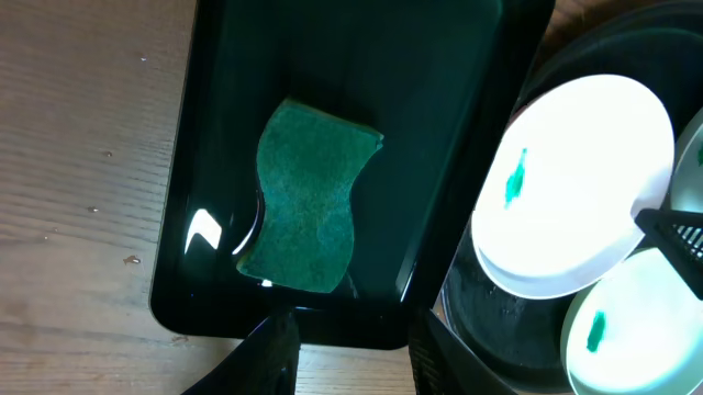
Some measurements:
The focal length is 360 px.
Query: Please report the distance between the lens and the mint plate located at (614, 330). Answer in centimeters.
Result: The depth of the mint plate located at (614, 330) is 35.9 centimetres.
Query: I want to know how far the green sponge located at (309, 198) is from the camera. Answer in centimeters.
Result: From the lens, the green sponge located at (309, 198) is about 22.3 centimetres away.
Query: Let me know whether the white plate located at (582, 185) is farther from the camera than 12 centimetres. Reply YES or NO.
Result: YES.
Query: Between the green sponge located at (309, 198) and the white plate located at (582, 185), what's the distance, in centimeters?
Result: The real-world distance between the green sponge located at (309, 198) and the white plate located at (582, 185) is approximately 23.2 centimetres.
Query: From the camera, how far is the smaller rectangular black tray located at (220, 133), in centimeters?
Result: In this image, the depth of the smaller rectangular black tray located at (220, 133) is roughly 22.4 centimetres.
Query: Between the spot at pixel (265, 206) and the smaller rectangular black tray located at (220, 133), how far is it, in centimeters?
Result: The real-world distance between the smaller rectangular black tray located at (220, 133) and the spot at pixel (265, 206) is approximately 5.5 centimetres.
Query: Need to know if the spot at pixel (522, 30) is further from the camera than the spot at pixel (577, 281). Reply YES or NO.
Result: NO.
